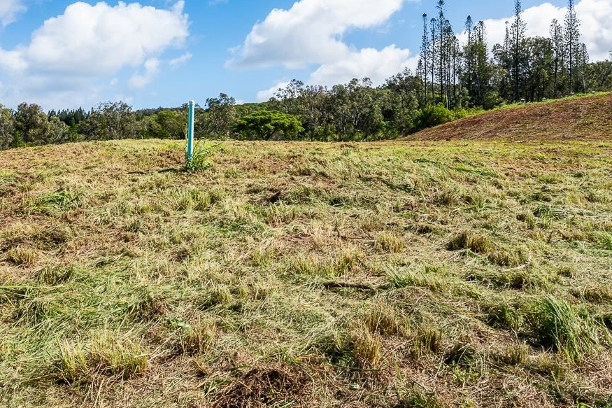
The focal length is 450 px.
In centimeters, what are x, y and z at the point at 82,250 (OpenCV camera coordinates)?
(-284, 53, 572)

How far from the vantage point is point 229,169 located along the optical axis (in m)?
9.88

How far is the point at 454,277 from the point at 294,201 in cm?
351

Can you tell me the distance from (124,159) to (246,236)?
6.54m

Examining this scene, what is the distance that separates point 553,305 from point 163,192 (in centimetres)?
619

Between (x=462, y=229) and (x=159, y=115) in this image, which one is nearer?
(x=462, y=229)

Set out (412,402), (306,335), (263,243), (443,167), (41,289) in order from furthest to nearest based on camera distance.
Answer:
1. (443,167)
2. (263,243)
3. (41,289)
4. (306,335)
5. (412,402)

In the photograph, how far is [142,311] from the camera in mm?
4112

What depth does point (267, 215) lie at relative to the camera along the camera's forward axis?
22.6 feet

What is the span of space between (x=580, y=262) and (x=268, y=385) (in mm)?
3791

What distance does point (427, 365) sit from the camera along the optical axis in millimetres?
3297

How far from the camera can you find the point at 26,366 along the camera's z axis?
10.7ft

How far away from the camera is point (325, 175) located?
9011mm

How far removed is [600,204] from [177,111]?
74930 mm

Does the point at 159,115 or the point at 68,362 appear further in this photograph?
the point at 159,115

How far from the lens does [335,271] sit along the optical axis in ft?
16.1

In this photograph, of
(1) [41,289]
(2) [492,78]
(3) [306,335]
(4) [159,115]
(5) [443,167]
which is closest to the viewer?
(3) [306,335]

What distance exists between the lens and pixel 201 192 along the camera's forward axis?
7.81 metres

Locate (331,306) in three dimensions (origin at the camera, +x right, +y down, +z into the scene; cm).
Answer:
(20, 84, 414)

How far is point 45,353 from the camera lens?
11.2ft

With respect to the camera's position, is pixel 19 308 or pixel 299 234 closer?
pixel 19 308

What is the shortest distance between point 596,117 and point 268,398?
22953 mm

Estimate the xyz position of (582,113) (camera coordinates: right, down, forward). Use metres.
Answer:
(13.22, -4.56, 21.80)
